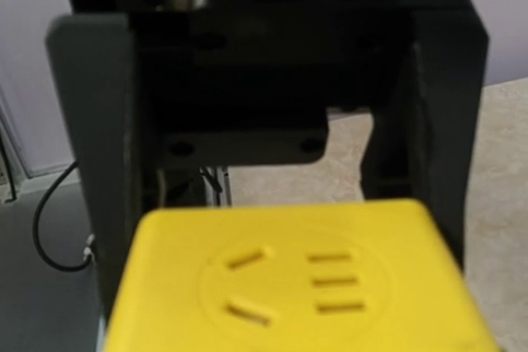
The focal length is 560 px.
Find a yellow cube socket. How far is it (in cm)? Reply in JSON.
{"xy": [338, 293], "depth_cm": 7.8}
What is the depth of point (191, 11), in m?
0.120
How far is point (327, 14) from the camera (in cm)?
12.2
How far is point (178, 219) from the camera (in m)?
0.094
